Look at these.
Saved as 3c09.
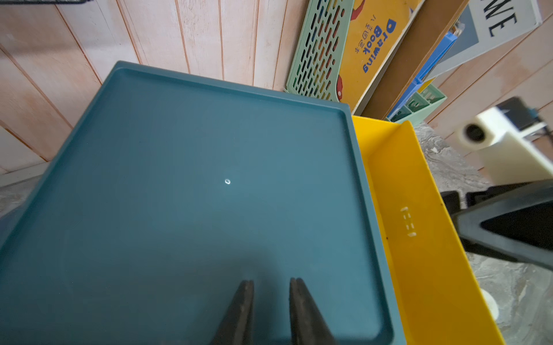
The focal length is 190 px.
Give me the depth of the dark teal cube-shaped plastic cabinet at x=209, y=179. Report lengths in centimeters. 12.5cm
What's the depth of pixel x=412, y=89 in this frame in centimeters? 35.6cm
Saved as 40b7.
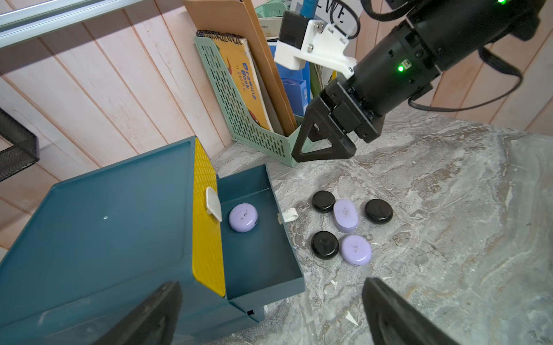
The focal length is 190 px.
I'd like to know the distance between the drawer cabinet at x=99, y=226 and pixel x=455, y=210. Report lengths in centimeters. 53.5cm
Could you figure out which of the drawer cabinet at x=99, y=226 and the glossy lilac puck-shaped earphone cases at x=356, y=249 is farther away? the glossy lilac puck-shaped earphone cases
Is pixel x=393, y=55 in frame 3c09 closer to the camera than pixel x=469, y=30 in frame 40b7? no
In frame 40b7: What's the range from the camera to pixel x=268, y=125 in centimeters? 45.4cm
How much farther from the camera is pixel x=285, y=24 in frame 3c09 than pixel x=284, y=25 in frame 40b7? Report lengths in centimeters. 21.9cm
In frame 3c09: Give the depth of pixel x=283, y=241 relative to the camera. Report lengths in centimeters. 11.4cm
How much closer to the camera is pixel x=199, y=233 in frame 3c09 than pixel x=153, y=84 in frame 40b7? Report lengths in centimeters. 34.4cm
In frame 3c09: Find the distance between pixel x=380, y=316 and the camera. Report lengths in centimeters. 10.5cm
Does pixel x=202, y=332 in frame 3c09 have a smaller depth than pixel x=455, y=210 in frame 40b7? yes
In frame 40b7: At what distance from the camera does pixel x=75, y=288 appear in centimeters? 15.9cm
